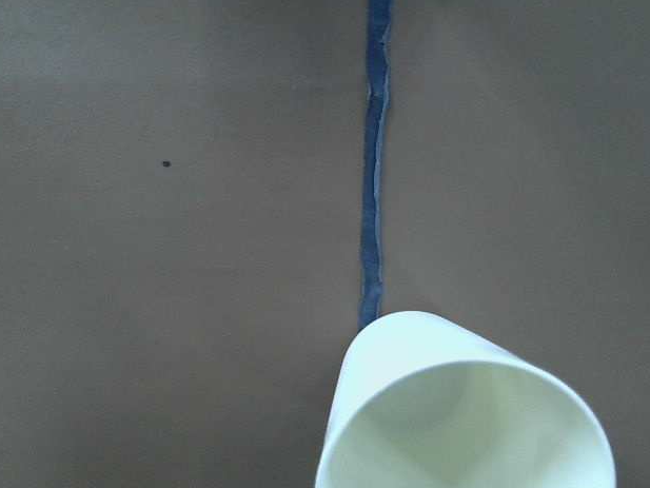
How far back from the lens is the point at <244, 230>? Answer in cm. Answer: 20.0
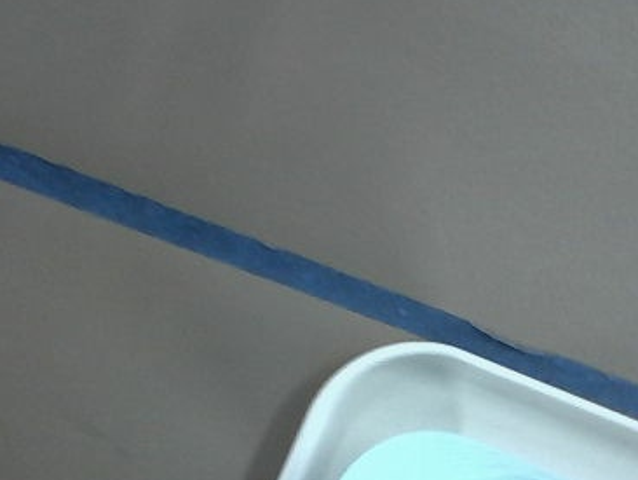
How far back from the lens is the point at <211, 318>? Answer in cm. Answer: 23.2
